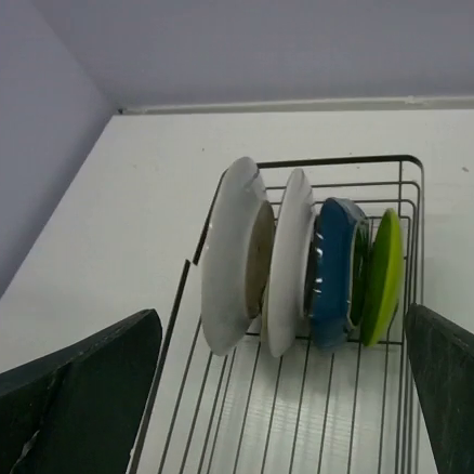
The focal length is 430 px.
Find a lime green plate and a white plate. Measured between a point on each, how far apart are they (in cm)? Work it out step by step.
Lime green plate: pixel (385, 273), depth: about 38.8 cm
White plate: pixel (297, 213), depth: about 38.4 cm
Gap in the image plane: about 9.6 cm
Depth gap = 38.8 - 38.4 = 0.4 cm
Straight-line distance = sqrt(gap in the image plane^2 + depth gap^2) = sqrt(9.6^2 + 0.4^2) = 9.6 cm
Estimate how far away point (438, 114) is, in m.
0.64
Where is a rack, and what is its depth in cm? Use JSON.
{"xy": [250, 435], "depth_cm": 47.0}
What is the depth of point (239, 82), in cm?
76.9
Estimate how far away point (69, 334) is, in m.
0.61
